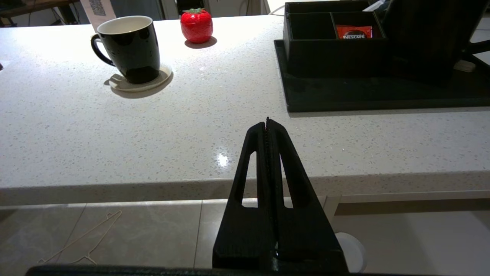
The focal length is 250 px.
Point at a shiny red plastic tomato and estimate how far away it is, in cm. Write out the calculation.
Pixel: (196, 21)
Edge pixels: (181, 27), (212, 23)
Size in pixels = sqrt((212 - 181)^2 + (27 - 23)^2) = 31 px
Actual size: about 6.9 cm
Distance from the camera = focal length * actual size / size in pixels = 250 * 6.9 / 31 = 55.6 cm
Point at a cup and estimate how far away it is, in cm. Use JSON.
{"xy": [126, 35], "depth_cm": 38.0}
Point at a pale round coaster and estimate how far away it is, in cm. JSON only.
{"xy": [120, 83], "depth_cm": 45.1}
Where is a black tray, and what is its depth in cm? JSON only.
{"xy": [329, 94], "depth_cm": 38.2}
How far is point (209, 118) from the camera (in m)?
0.361
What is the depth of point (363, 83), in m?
0.399
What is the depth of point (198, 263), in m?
1.017
